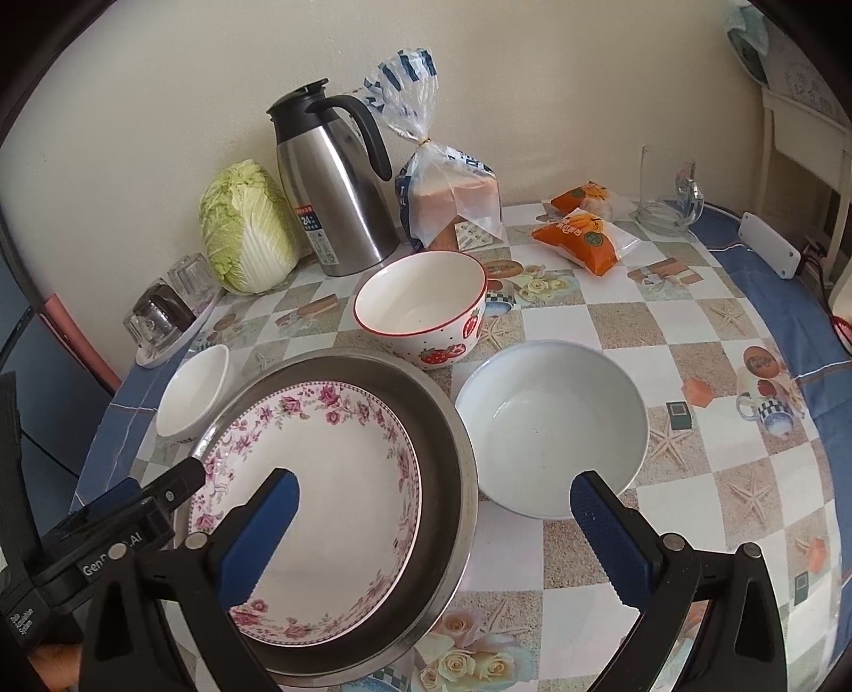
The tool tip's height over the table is 91 mm.
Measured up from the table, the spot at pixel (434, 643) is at 0 mm.
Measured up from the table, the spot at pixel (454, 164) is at 112 mm.
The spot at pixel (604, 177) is 35 mm above the table.
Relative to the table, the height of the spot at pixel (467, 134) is 125 mm.
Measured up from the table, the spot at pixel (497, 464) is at 16 mm.
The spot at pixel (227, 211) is 159 mm above the table.
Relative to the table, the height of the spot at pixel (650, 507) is 0 mm.
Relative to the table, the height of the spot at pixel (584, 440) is 17 mm.
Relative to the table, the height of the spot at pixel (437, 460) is 55 mm.
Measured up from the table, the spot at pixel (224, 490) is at 41 mm.
